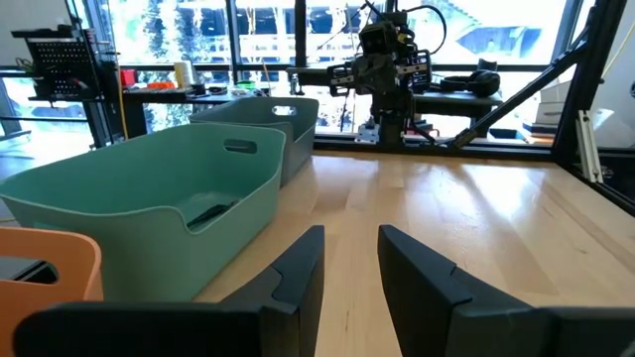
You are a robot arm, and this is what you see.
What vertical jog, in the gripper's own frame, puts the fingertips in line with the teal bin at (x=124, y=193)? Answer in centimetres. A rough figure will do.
down: 10
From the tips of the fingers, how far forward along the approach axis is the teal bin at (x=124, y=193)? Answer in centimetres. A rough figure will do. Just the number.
27
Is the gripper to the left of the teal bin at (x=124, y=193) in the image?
Nope
